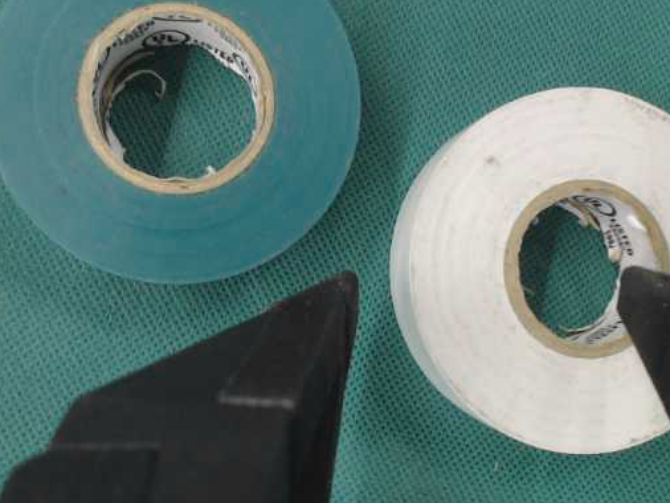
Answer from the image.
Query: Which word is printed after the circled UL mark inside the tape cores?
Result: Listed
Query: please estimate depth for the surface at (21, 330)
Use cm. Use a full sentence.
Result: The camera sees the surface at (21, 330) at a depth of 17.7 cm.
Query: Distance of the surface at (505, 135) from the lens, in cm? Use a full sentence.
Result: The surface at (505, 135) appears at a camera distance of 17.4 cm.
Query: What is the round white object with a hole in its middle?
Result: It is a roll of tape.
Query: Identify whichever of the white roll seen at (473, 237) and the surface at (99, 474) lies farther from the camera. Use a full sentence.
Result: Measured from the camera, the farther of the white roll seen at (473, 237) and the surface at (99, 474) is the white roll seen at (473, 237).
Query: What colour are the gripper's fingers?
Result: The gripper's fingers are black.
